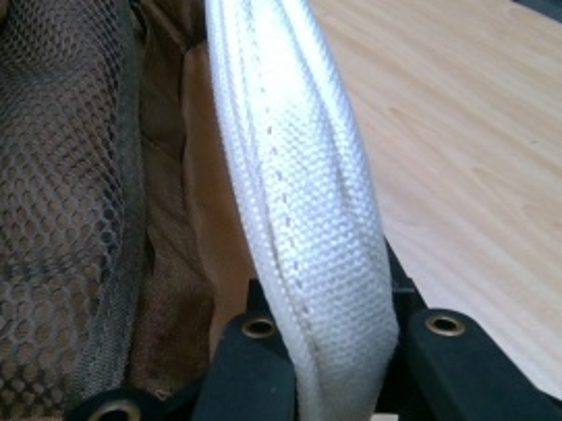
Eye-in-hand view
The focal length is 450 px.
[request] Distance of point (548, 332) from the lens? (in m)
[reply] 0.227
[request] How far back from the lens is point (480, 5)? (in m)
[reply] 0.401
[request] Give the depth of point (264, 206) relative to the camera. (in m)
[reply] 0.068
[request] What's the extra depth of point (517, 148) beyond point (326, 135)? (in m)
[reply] 0.229
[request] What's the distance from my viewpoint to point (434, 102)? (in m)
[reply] 0.331
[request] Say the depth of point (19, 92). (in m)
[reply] 0.129
